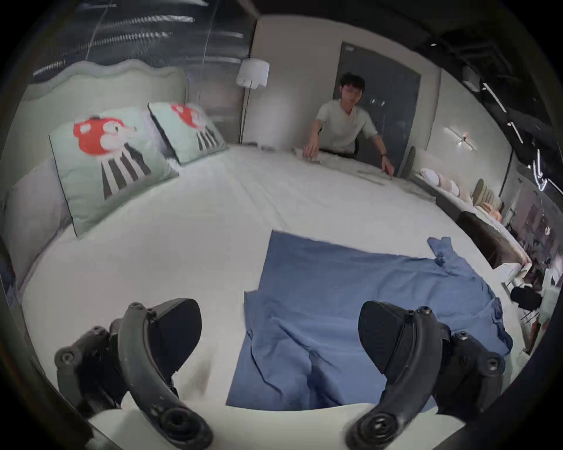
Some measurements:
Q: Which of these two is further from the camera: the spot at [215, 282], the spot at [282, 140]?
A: The spot at [282, 140].
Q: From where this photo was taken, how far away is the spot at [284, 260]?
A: 27.6 centimetres.
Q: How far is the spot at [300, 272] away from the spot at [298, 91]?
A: 268.9 centimetres.
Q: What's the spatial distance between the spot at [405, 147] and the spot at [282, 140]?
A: 214.9 centimetres.
